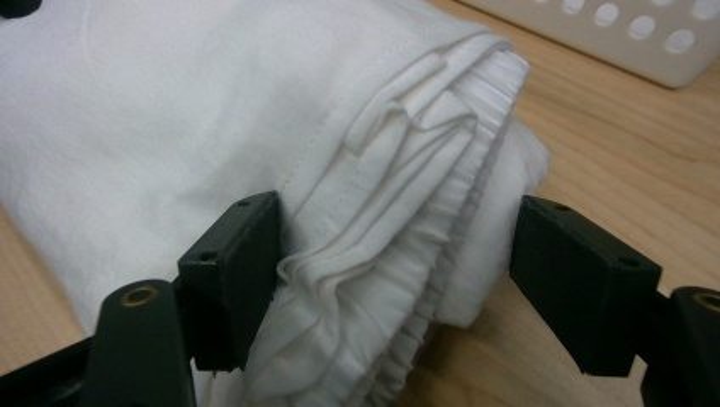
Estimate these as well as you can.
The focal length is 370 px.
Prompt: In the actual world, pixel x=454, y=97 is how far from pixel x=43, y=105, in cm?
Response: Looks like 14.5 centimeters.

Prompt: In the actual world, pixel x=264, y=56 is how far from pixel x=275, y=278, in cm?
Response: Looks like 6.1 centimeters.

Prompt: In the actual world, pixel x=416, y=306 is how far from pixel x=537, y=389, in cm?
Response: Looks like 5.3 centimeters.

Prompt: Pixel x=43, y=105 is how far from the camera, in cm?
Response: 13.3 centimeters.

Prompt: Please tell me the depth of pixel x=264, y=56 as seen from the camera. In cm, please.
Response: 10.2 centimeters.

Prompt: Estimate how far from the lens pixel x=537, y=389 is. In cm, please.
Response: About 10.8 centimeters from the camera.

